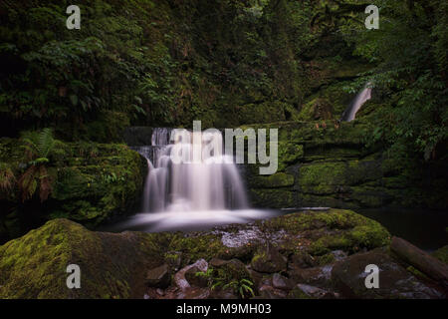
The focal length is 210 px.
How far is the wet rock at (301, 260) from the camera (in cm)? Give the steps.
Edge pixels: (290, 258), (315, 263)
True span ~ 31.8 cm
Apparent span = sqrt((315 - 290)**2 + (263 - 258)**2) = 25 px
Distance = focal length * true span / apparent span = 210 * 31.8 / 25 = 267.1 cm
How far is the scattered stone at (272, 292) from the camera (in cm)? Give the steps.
Edge pixels: (259, 291), (286, 293)
True span ~ 25.1 cm
Apparent span = sqrt((286 - 259)**2 + (293 - 291)**2) = 27 px
Distance = focal length * true span / apparent span = 210 * 25.1 / 27 = 195.2 cm
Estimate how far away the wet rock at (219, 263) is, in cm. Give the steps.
Edge pixels: (209, 261), (226, 264)
True span ~ 19.0 cm
Apparent span = sqrt((226 - 209)**2 + (264 - 261)**2) = 17 px
Distance = focal length * true span / apparent span = 210 * 19.0 / 17 = 234.7 cm
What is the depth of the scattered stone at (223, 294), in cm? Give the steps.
Edge pixels: (209, 296), (237, 296)
True span ~ 25.0 cm
Apparent span = 237 - 209 = 28 px
Distance = focal length * true span / apparent span = 210 * 25.0 / 28 = 187.5 cm
